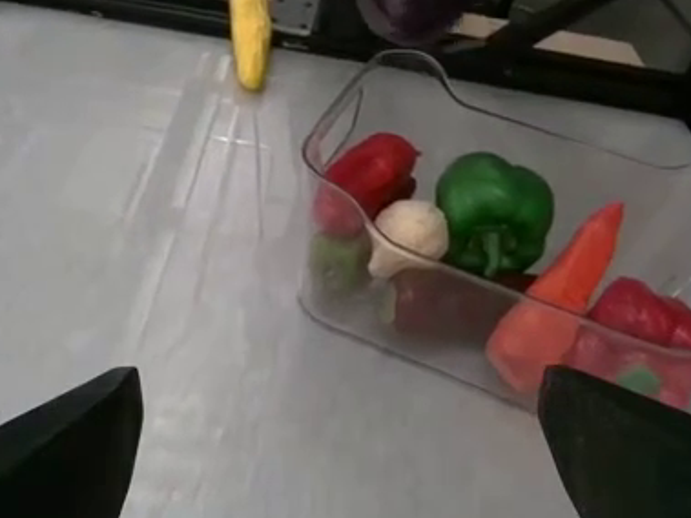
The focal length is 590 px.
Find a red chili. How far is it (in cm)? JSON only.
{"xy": [372, 170], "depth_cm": 35.2}
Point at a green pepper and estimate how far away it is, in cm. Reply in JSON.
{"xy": [493, 196], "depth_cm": 34.1}
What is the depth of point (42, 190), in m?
0.41
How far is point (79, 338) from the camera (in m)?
0.33
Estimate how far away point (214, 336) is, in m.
0.35
